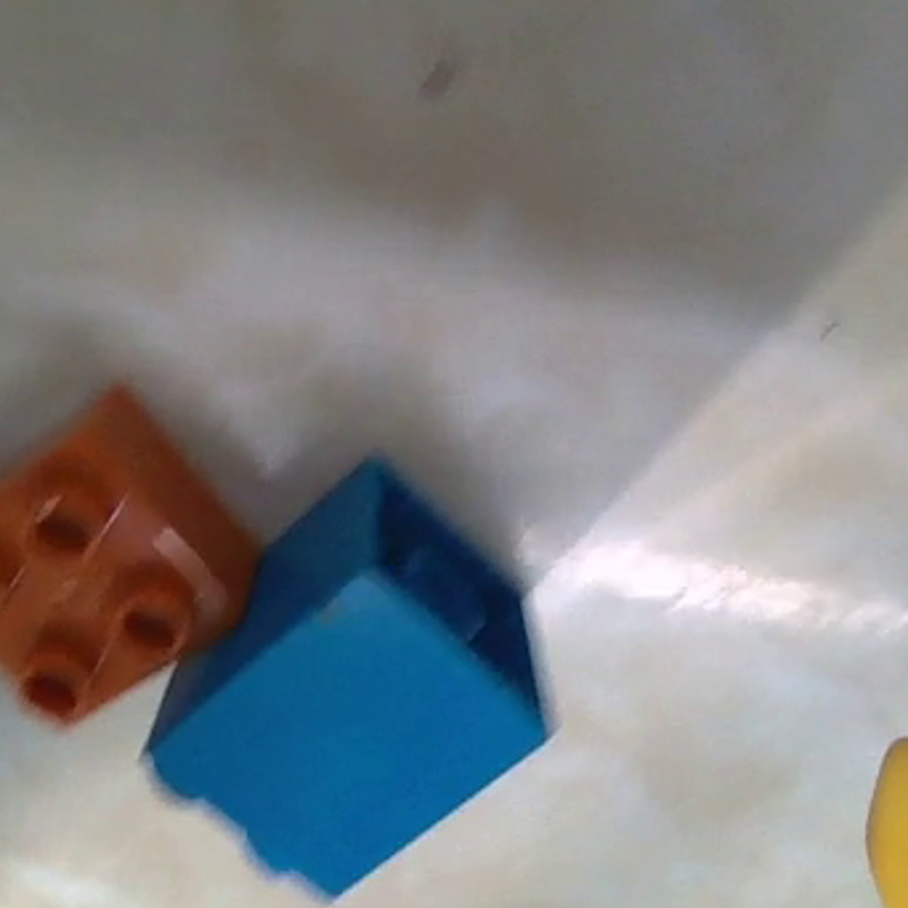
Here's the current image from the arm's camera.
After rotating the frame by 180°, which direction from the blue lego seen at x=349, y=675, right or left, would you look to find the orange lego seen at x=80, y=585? right
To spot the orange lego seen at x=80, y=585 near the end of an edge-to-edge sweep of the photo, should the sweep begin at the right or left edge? right
